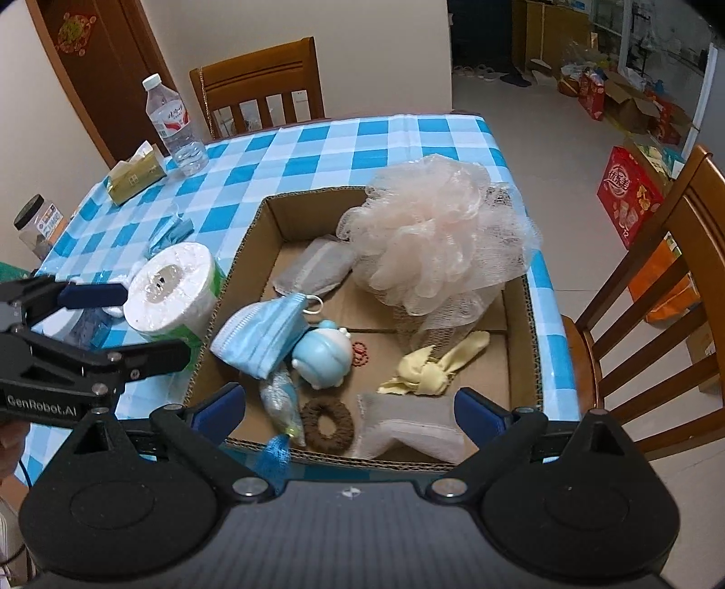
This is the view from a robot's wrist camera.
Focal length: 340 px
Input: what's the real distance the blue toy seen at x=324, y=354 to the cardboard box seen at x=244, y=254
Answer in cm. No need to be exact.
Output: 13 centimeters
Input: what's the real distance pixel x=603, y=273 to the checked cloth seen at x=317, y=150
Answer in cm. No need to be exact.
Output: 134 centimeters
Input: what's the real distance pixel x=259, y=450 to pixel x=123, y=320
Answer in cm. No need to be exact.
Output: 33 centimeters
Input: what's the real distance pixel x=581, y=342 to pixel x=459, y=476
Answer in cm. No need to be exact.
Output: 74 centimeters
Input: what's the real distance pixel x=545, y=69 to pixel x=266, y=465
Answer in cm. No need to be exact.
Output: 396 centimeters
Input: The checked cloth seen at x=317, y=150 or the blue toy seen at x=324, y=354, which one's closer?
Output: the blue toy
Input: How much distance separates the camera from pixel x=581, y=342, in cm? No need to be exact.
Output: 62 centimeters
